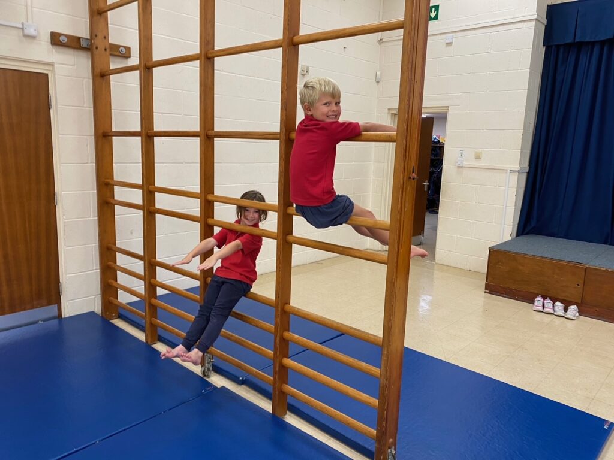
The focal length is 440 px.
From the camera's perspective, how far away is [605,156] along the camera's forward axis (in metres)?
4.86

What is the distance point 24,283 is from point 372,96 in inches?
191

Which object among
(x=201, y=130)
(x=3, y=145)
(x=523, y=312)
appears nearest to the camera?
(x=201, y=130)

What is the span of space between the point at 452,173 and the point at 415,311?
7.58ft

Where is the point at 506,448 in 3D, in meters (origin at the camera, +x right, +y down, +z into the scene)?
(0.97, 1.06, 2.14)

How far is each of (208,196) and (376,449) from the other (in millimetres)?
1609

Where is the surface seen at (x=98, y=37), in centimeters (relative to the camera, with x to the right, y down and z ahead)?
(-159, -147, 337)

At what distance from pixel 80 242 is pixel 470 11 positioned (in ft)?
16.4

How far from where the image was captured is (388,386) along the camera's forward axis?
1900mm

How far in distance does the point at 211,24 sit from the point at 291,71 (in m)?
0.73

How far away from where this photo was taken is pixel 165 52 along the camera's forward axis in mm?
3953

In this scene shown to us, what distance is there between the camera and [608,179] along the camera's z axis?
486cm

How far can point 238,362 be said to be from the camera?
104 inches

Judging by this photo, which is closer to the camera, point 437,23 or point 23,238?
point 23,238

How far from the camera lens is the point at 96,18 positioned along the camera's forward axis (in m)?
3.34

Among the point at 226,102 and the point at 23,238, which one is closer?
the point at 23,238

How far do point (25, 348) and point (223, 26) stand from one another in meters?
3.32

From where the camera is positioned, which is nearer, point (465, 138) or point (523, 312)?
point (523, 312)

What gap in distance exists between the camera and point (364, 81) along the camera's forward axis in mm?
6117

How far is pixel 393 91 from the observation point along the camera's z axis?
618 cm

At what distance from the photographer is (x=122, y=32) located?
3633mm

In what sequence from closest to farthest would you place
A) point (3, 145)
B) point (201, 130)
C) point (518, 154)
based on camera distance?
point (201, 130), point (3, 145), point (518, 154)

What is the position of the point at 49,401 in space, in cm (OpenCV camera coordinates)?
(-140, 93, 239)
